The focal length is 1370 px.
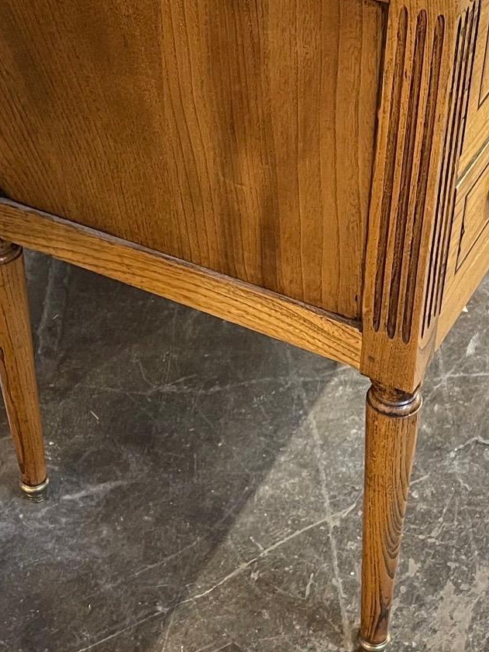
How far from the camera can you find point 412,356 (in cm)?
124

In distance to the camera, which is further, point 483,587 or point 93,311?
point 93,311

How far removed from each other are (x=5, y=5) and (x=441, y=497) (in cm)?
84

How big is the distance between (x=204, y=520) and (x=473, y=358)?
0.48 meters

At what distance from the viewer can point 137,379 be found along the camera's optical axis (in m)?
1.89

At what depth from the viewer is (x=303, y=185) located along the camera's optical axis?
1207 mm

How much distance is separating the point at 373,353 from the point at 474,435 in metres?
0.58

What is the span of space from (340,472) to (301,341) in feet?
1.57

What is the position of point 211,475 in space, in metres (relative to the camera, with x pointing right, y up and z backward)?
(-0.04, -0.19, -1.76)

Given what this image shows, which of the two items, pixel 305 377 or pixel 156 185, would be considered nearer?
pixel 156 185

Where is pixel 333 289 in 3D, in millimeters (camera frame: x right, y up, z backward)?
(83, 34, -1268)

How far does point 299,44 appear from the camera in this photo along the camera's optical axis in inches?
43.9

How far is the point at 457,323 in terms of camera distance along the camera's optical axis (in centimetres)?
201

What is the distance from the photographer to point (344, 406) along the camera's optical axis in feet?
6.10

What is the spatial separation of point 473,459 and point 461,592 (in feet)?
0.70

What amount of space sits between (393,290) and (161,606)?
57cm

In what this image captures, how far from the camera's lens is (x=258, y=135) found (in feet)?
3.92

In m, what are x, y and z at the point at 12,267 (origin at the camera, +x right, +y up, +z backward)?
(-0.26, 0.06, -1.51)

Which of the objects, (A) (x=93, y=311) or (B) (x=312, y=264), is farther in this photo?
(A) (x=93, y=311)

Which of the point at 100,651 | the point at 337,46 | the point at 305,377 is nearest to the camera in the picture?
the point at 337,46

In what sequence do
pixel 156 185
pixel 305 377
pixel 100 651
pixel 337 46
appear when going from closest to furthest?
pixel 337 46 < pixel 156 185 < pixel 100 651 < pixel 305 377

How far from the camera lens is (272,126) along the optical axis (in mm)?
1182

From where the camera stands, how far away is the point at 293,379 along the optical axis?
1894 millimetres
